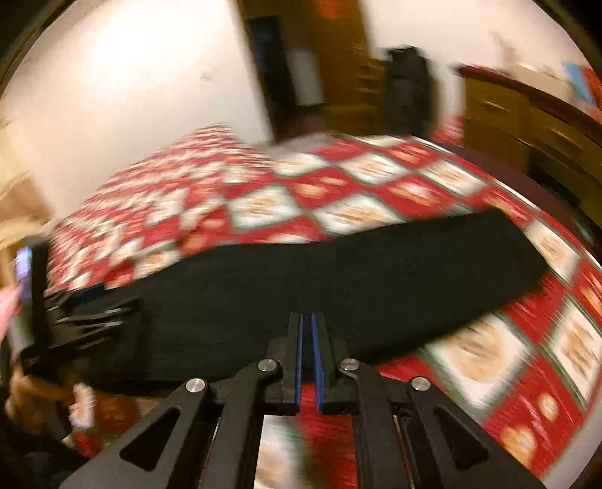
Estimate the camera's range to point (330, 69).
180.9 cm

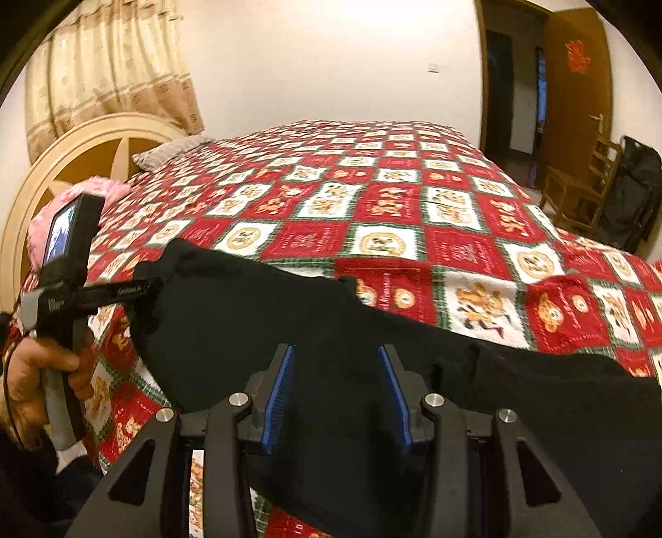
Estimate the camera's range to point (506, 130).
251.5 cm

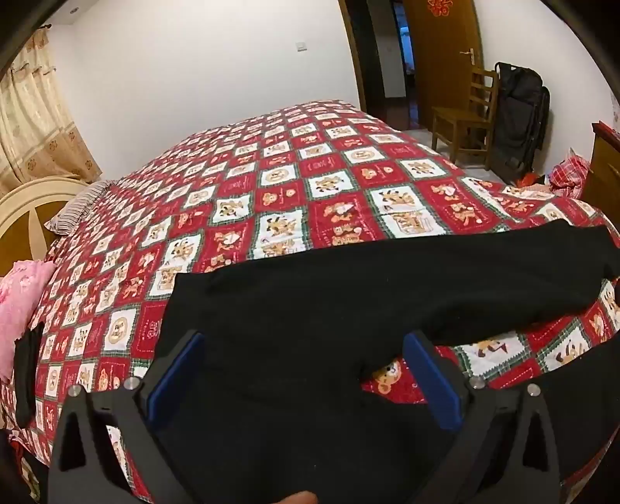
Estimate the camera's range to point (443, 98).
151.8 cm

